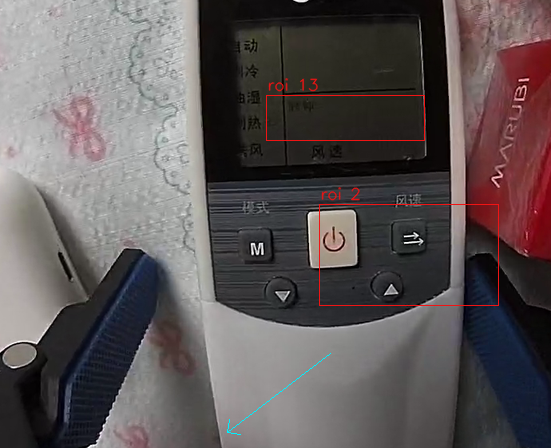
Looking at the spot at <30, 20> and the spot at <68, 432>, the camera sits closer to the spot at <68, 432>.
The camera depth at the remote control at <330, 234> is 3.9 in.
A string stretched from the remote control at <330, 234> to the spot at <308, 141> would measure 0.8 in.
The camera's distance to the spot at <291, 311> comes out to 4.1 in.
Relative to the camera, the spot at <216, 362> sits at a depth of 4.3 in.
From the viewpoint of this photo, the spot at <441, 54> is 3.6 in away.
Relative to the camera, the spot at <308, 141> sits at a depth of 3.8 in.
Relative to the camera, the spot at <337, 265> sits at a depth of 4.0 in.
